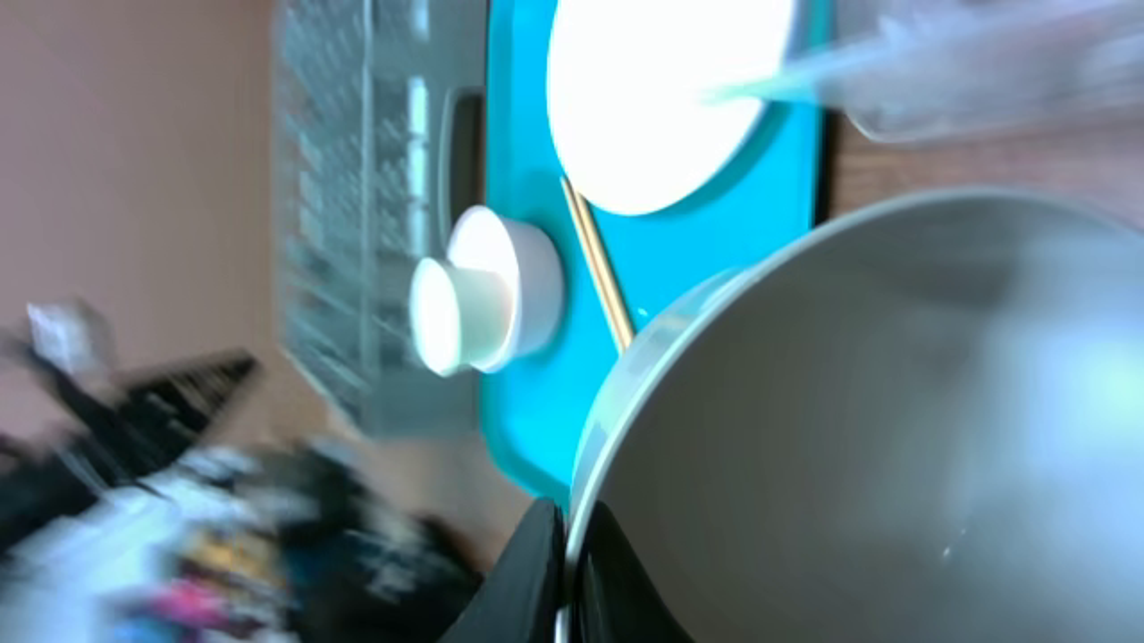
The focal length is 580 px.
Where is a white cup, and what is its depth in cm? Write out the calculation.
Position in the image: (458, 295)
Edges: (461, 268), (461, 367)
Apparent size = 367 − 268 = 99 px
Real size ≈ 6.6 cm
Distance = focal length × real size ÷ apparent size = 580 × 6.6 ÷ 99 = 38.7 cm
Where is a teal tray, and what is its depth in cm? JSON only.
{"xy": [748, 213], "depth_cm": 29.1}
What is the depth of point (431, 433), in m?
0.544
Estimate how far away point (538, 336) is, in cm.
40.9
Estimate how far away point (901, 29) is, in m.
0.221
